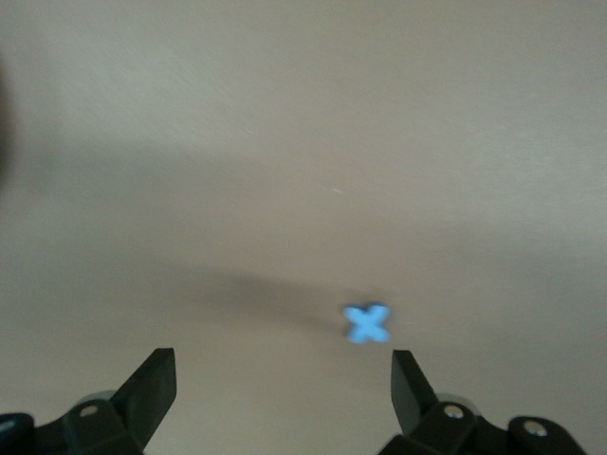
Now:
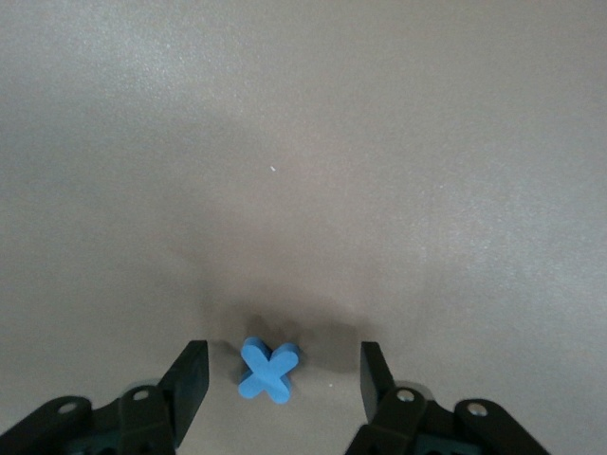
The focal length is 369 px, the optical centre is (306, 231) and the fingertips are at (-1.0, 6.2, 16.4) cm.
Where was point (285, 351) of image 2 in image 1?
[377, 307]
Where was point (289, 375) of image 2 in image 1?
[385, 323]
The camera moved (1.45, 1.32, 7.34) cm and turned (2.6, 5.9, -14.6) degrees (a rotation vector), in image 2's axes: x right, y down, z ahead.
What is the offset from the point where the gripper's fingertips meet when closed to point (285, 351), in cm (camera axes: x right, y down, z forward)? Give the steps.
In image 1: (377, 307)
Lens distortion: small
Without the rotation = (377, 307) rotated by (-2.6, -5.9, 14.6) degrees = (316, 334)
Parallax in x = 316 - 285 = 31 px
Pixels from centre = 316 - 306 = 10 px
Depth = (focal length * move right - pixels from centre * move ahead) / parallax = (369 * 1.45 - 10 * 7.34) / 31 = (535.05 - 73.4) / 31 = 461.65 / 31 = 14.9 cm
Right of the camera = (x - centre x) * depth / focal length = (285 - 306) * 14.9 / 369 = -0.8 cm
Down from the camera = (y - centre y) * depth / focal length = (351 - 231) * 14.9 / 369 = 4.8 cm
From the fingertips = (right, down, depth) - fingertips = (-0.8, 4.8, 14.9) - (-1.0, 6.2, 16.4) = (0.2, -1.4, -1.5) cm
Between the fingers? maybe
